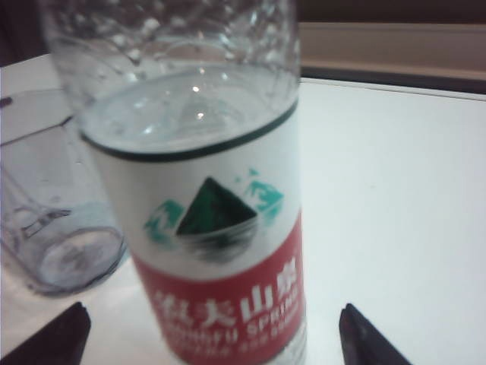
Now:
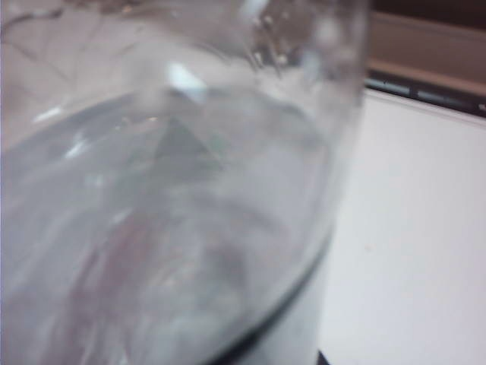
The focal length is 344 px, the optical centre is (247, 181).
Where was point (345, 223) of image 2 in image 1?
[349, 172]
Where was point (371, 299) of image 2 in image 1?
[369, 217]
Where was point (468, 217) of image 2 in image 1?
[463, 161]
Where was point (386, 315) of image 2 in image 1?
[381, 227]
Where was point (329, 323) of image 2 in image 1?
[331, 233]
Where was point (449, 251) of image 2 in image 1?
[442, 184]
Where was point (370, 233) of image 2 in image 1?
[371, 177]
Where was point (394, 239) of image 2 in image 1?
[392, 180]
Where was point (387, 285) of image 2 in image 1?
[384, 208]
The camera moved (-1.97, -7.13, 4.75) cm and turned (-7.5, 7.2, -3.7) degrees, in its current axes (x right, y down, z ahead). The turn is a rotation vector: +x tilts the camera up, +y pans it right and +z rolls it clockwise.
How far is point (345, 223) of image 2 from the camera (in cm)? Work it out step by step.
Same point in image 1: (349, 172)
Lens distortion: small
With the camera's turn undone = (349, 172) rotated by (7.5, -7.2, 3.7) degrees = (306, 133)
Shift in y = 133 - 223 = -90 px
Pixels from centre = 133 - 181 = -48 px
Depth = (focal length * move down - pixels from centre * move ahead) / shift = (344 * (-7.13) - (-48) * 4.75) / (-90) = (-2452.72 - (-228)) / (-90) = -2224.72 / (-90) = 24.7 cm
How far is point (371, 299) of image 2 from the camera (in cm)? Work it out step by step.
Same point in image 1: (369, 217)
Lens distortion: small
With the camera's turn undone = (369, 217) rotated by (7.5, -7.2, 3.7) degrees = (321, 177)
Shift in y = 177 - 299 = -122 px
Pixels from centre = 177 - 181 = -4 px
Depth = (focal length * move down - pixels from centre * move ahead) / shift = (344 * (-7.13) - (-4) * 4.75) / (-122) = (-2452.72 - (-19)) / (-122) = -2433.72 / (-122) = 19.9 cm
